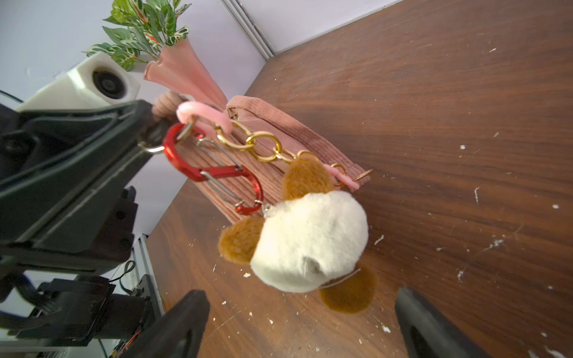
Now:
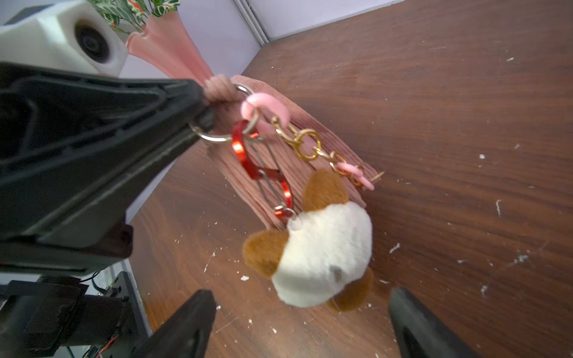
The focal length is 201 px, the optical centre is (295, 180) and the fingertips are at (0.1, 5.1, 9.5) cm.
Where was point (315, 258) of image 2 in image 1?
[286, 247]
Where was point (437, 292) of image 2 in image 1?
[417, 279]
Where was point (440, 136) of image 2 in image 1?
[424, 131]
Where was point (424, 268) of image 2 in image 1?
[406, 257]
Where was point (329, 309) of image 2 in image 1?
[319, 299]
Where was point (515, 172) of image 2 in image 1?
[493, 160]
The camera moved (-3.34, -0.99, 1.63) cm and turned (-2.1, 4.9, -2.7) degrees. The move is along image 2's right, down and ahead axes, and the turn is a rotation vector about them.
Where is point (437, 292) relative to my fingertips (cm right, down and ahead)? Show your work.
Match in image 1: (417, 279)
Lens distortion: small
Corrected for the turn = (417, 279) rotated by (2.1, -4.9, 2.7) degrees = (389, 271)
Shift in x = 389 - 437 = -48 px
Pixels from centre = 389 - 295 = 94 px
Depth = (focal length * move right - pixels from centre * move ahead) / shift = (201 * (-3.34) - 94 * 1.63) / (-48) = (-671.34 - 153.22) / (-48) = -824.56 / (-48) = 17.2 cm
Right of the camera ~ 12.1 cm
Down from the camera ~ 9.0 cm
From the fingertips = (right, down, depth) - fingertips = (12.1, 9.0, 17.2) - (0.1, 5.1, 9.5) = (12.0, 3.9, 7.7) cm
Between the fingers? no
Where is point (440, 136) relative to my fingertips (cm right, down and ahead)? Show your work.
Match in image 1: (424, 131)
Lens distortion: small
Corrected for the turn = (424, 131) rotated by (2.1, -4.9, 2.7) degrees = (404, 131)
Shift in x = 404 - 440 = -36 px
Pixels from centre = 404 - 295 = 109 px
Depth = (focal length * move right - pixels from centre * move ahead) / shift = (201 * (-3.34) - 109 * 1.63) / (-36) = (-671.34 - 177.67) / (-36) = -849.01 / (-36) = 23.6 cm
Right of the camera ~ 16.9 cm
Down from the camera ~ -4.8 cm
From the fingertips = (right, down, depth) - fingertips = (16.9, -4.8, 23.6) - (0.1, 5.1, 9.5) = (16.8, -9.9, 14.1) cm
Between the fingers? no
